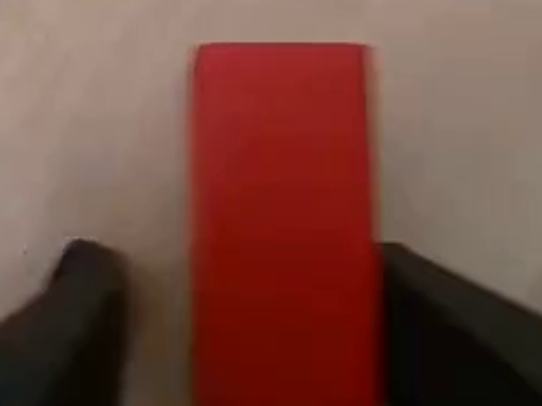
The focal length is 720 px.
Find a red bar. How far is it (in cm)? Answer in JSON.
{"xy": [282, 163], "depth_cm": 7.9}
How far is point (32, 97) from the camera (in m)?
0.094
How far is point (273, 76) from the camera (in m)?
0.079
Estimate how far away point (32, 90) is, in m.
0.094
